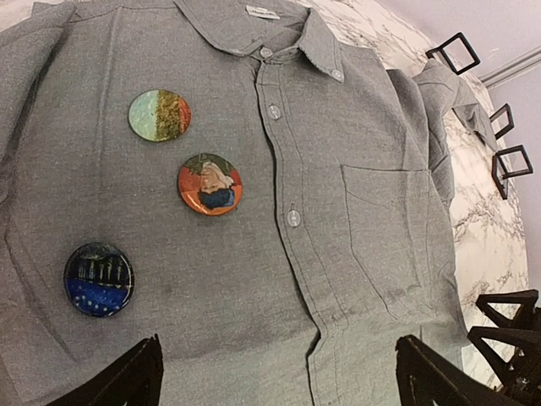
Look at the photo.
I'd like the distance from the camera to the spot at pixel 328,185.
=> 233 mm
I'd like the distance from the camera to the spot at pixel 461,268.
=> 319 mm
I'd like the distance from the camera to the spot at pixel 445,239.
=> 284 mm
